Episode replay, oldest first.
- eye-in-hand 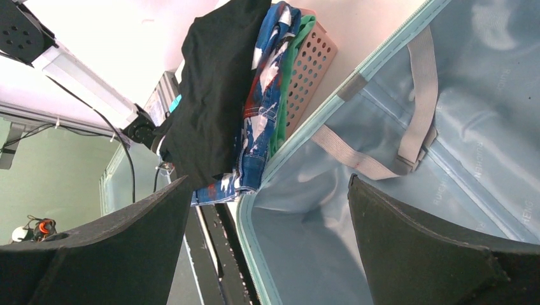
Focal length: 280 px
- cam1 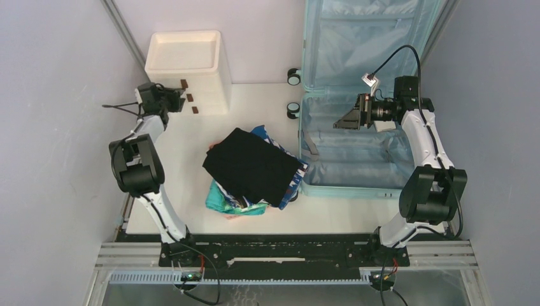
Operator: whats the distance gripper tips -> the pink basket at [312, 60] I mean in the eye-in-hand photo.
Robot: 316 mm
